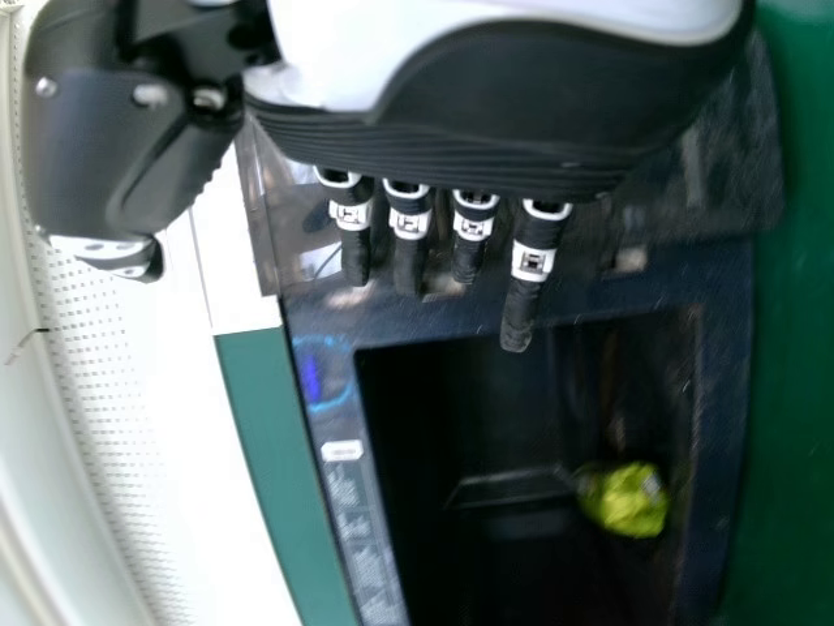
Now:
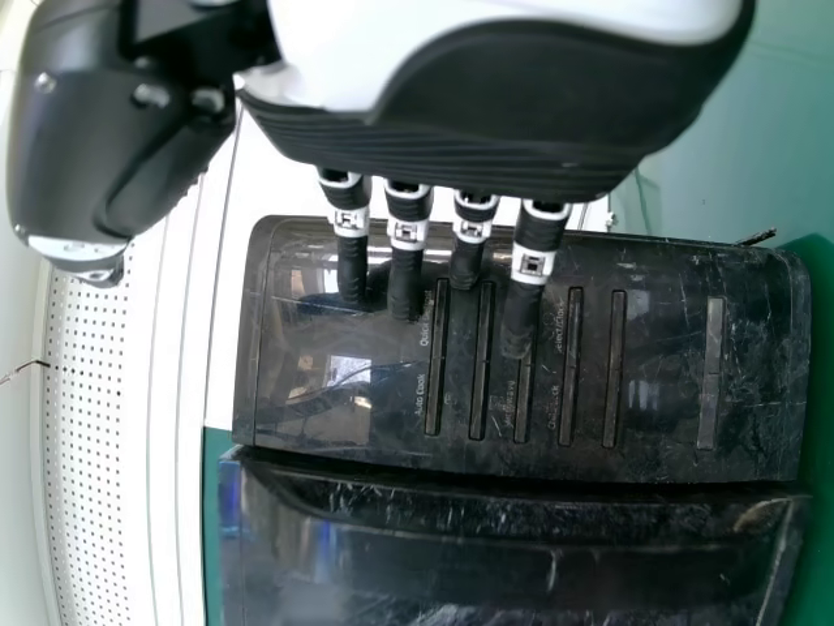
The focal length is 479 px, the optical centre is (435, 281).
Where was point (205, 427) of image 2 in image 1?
[216, 335]
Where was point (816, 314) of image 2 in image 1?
[772, 80]
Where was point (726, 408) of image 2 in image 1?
[706, 166]
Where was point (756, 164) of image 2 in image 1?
out of view
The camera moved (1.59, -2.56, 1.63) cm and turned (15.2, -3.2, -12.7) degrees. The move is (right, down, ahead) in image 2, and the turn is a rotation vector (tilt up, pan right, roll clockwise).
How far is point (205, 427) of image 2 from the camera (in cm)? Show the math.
Match in image 1: (216, 335)
Lens distortion: too large to triangulate
Estimated depth ≈ 66.8 cm
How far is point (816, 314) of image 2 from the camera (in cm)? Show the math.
Match in image 1: (772, 80)
Lens distortion: too large to triangulate
Estimated depth ≈ 18.1 cm
